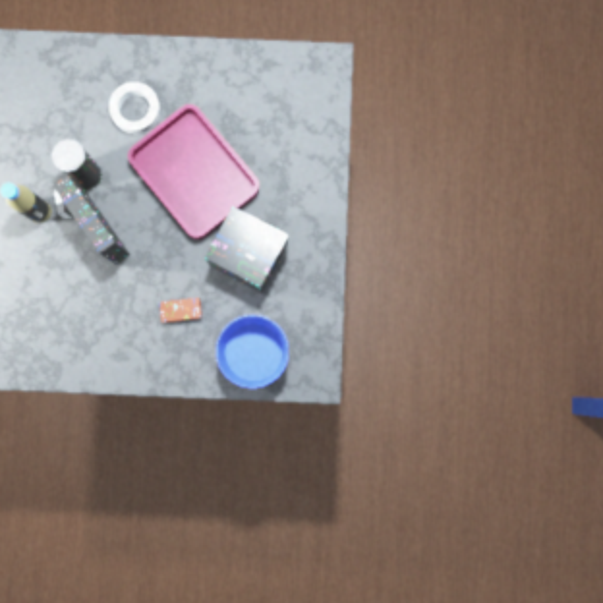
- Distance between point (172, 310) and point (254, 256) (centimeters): 22.3 cm
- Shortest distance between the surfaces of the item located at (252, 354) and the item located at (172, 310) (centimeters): 7.1 cm
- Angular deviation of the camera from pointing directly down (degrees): 8 deg
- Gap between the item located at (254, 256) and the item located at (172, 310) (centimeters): 7.5 cm
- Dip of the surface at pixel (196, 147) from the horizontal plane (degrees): 0 deg
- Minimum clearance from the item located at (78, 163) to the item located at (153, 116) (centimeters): 9.9 cm
